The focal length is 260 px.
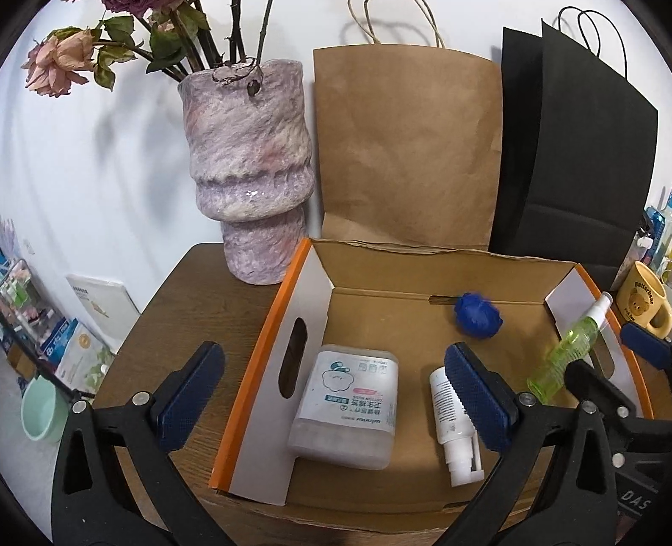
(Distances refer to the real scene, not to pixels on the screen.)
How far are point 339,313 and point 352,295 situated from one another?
0.096ft

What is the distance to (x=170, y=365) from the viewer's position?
20.9cm

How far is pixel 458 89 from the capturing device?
0.608ft

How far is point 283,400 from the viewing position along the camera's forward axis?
0.16 m

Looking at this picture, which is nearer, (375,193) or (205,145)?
(205,145)

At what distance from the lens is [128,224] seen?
39.4 cm

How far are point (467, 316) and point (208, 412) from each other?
25.1cm

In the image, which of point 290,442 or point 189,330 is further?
point 189,330

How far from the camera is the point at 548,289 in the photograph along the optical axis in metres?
0.24

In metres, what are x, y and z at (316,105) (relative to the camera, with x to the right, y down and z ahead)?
(-0.020, -0.176, 0.234)

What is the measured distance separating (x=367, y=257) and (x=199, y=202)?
0.582 feet

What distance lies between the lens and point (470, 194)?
0.791ft

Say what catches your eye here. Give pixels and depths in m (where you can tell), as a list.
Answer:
- brown paper bag [408,147]: 0.229 m
- white cotton-swab container [348,405]: 0.147 m
- black bag [589,167]
- blue ball [477,314]: 0.228 m
- open cardboard box [497,260]: 0.231 m
- yellow bear mug [642,299]

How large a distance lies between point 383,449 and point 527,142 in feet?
0.93

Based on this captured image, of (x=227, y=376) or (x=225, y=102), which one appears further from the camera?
(x=227, y=376)

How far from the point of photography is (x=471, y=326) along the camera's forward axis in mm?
226

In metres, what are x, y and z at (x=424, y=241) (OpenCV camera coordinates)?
(0.098, -0.035, 0.278)

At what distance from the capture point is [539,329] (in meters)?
0.23
